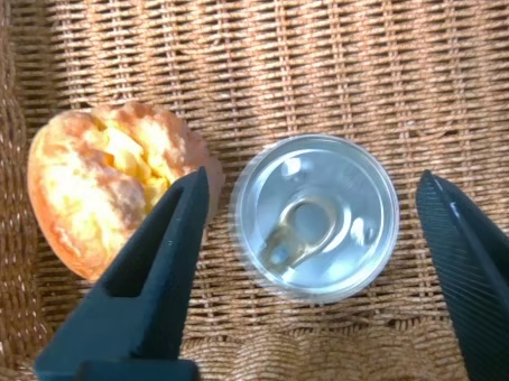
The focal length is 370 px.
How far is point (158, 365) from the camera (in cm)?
6.3
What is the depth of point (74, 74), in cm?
20.0
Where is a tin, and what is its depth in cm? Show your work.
Location: (315, 203)
Edges: (232, 218), (398, 218)
Apparent size = 398 - 232 = 166 px
Actual size ≈ 6.9 cm
Distance = focal length * actual size / apparent size = 370 * 6.9 / 166 = 15.4 cm
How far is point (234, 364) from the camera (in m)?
0.165
